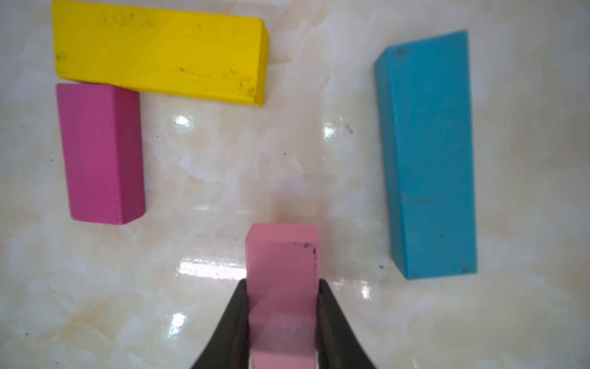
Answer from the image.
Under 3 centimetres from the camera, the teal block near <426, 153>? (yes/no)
No.

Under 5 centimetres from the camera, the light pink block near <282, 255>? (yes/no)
No.

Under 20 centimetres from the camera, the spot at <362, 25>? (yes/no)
Yes.

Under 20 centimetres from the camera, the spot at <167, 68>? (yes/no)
Yes.

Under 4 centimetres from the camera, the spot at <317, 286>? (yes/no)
No.

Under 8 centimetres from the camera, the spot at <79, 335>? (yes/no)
No.

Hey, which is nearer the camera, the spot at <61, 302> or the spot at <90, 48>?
The spot at <90, 48>.

